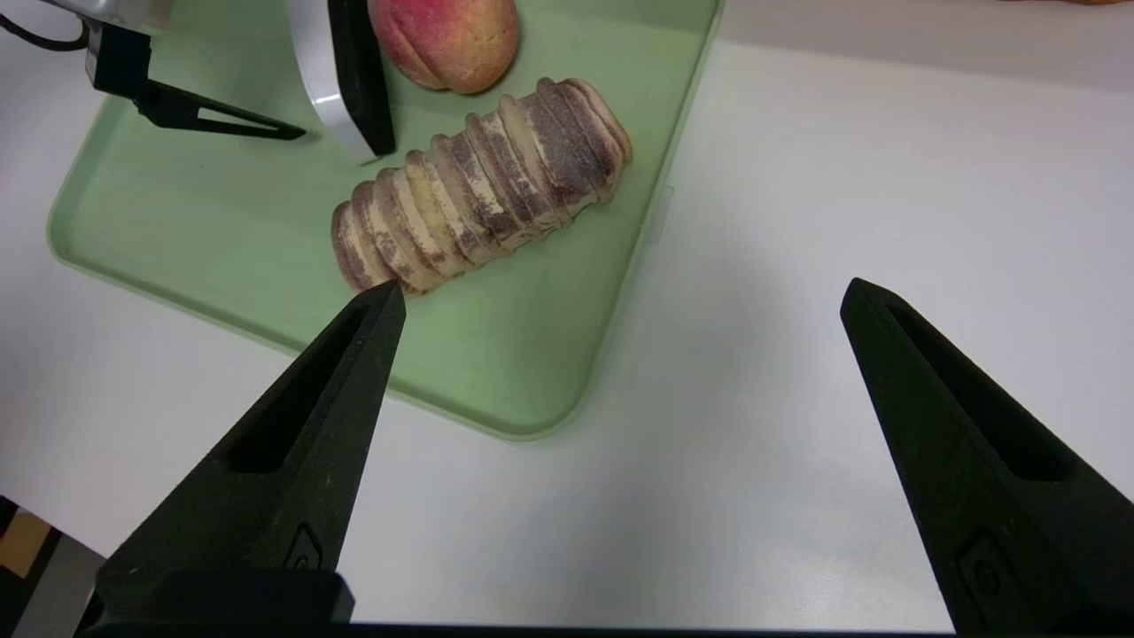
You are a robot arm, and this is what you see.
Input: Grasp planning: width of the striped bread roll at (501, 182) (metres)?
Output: 0.062 m.
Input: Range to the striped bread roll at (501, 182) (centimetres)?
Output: 25.8 cm.
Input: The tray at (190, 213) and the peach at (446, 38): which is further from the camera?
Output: The tray.
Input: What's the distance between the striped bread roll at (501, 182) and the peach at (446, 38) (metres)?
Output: 0.077 m.
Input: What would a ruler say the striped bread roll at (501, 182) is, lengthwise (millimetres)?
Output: 148 mm.
